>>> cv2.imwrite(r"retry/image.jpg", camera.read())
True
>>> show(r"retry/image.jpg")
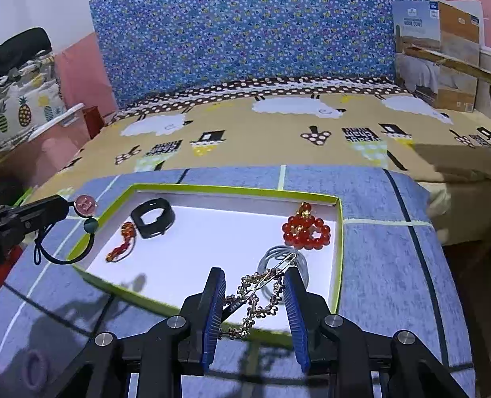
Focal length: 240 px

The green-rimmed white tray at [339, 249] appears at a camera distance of 19.6 centimetres.
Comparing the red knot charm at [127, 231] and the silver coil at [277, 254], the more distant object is the red knot charm.
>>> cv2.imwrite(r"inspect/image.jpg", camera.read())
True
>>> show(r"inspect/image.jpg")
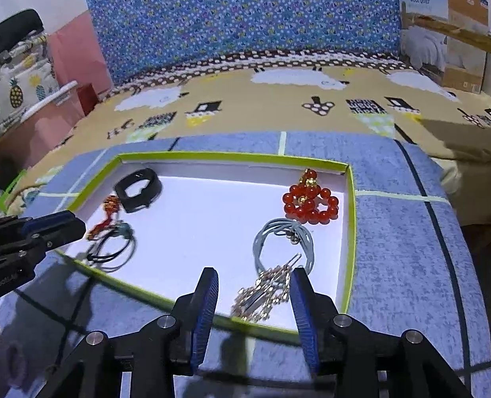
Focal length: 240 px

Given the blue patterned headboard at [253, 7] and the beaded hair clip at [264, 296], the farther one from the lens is the blue patterned headboard.
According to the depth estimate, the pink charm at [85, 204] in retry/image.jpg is 16.7 centimetres from the camera.
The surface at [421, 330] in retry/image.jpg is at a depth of 13.7 centimetres.
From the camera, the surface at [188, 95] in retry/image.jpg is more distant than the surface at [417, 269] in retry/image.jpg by 100.4 centimetres.
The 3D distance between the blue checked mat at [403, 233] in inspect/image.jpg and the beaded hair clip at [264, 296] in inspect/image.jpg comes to 12.9 centimetres.
